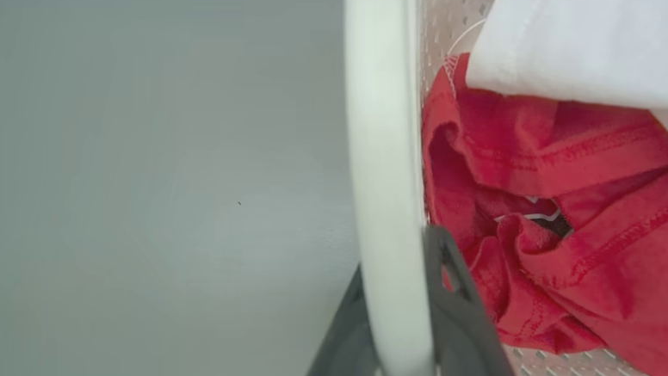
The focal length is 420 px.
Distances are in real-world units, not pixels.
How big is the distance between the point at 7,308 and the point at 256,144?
195 mm

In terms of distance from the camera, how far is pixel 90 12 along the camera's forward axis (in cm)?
32.1

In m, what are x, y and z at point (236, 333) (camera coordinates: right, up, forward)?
(-0.060, -0.091, 0.269)

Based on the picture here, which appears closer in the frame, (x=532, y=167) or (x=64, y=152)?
(x=532, y=167)

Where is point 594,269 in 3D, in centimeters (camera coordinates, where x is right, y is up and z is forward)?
(9.9, -3.1, 14.5)

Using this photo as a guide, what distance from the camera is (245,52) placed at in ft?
1.002

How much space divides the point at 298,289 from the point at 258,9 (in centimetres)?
19.3

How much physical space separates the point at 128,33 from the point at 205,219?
0.139 metres

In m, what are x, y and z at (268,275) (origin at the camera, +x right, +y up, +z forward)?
(-0.040, -0.055, 0.271)

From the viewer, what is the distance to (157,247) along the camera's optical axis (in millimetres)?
289

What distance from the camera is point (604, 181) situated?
5.37 inches

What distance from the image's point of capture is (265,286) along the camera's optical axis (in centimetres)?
27.1

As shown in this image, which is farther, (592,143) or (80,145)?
(80,145)

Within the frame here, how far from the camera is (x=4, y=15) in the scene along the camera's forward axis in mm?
327

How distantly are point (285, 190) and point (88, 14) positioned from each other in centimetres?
18.5

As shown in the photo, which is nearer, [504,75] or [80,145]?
[504,75]

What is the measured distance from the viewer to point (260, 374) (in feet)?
0.867

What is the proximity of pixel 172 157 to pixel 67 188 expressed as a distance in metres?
0.073

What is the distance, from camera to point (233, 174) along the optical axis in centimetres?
29.0

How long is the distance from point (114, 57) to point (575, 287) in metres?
0.317

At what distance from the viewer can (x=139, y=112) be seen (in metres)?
0.308
